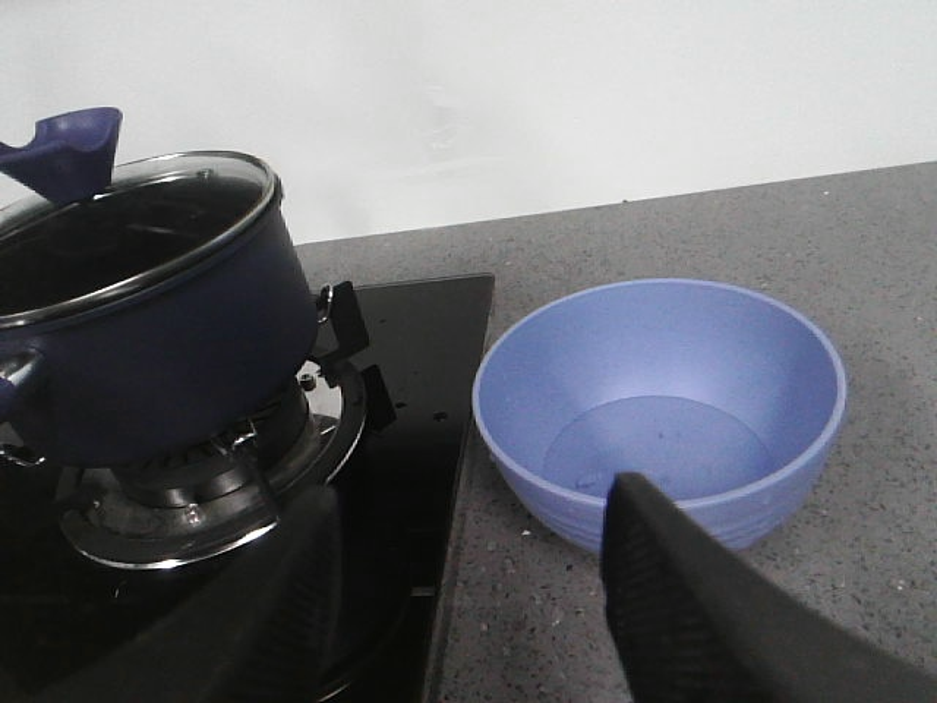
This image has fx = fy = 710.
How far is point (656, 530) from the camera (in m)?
0.093
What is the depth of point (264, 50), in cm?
55.6
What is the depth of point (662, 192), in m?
0.610
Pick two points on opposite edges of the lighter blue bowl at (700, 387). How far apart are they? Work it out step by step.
True size ≈ 14.1 cm
Opposite edges: (476, 420), (844, 409)
Size in pixels = sqrt((844 - 476)^2 + (420 - 409)^2) = 368 px
